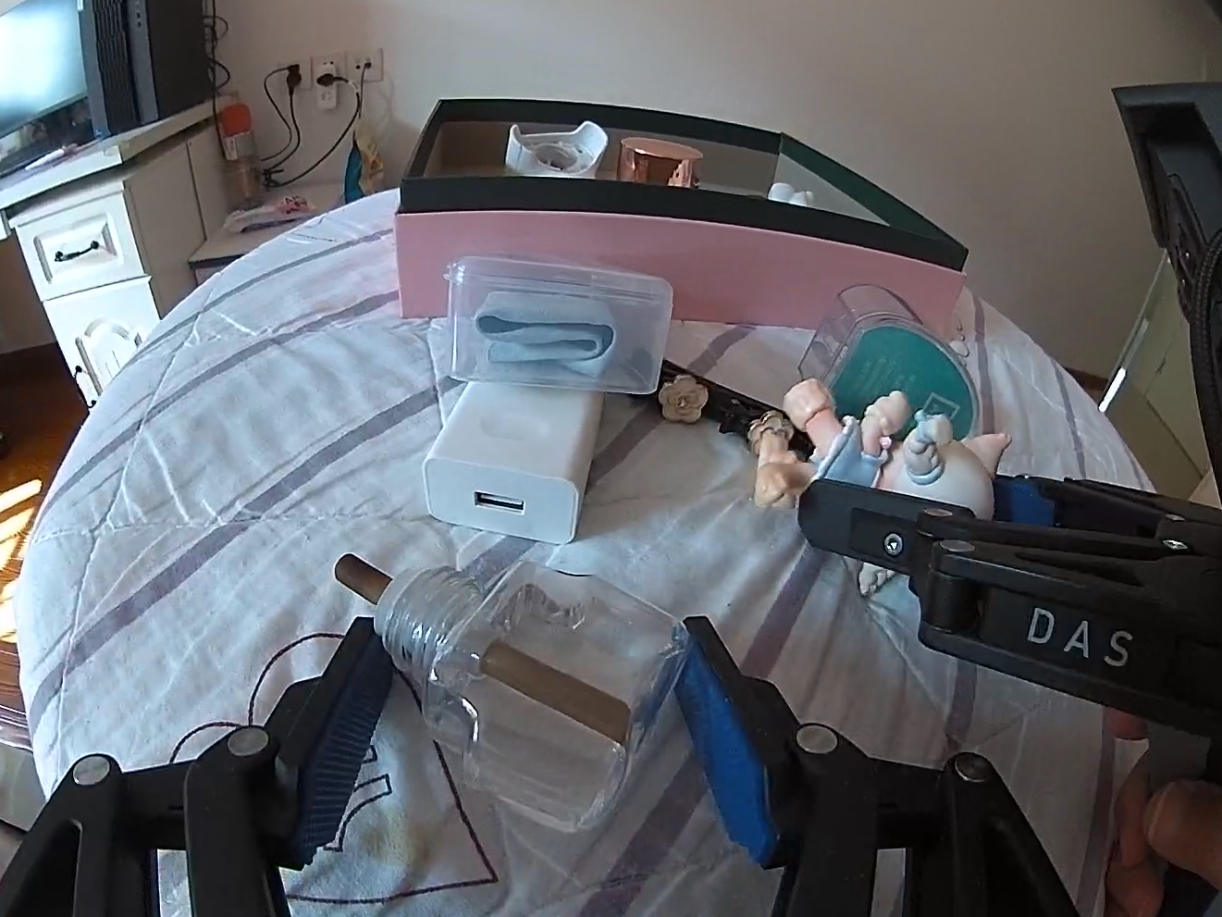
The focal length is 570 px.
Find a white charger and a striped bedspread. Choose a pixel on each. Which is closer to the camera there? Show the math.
White charger: pixel (504, 466), depth ≈ 13.4 cm
Striped bedspread: pixel (263, 437), depth ≈ 16.3 cm
Comparison: 13.4 < 16.3
Closer: white charger
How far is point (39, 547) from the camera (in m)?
0.13
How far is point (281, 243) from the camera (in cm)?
27.5
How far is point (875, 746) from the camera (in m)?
0.10
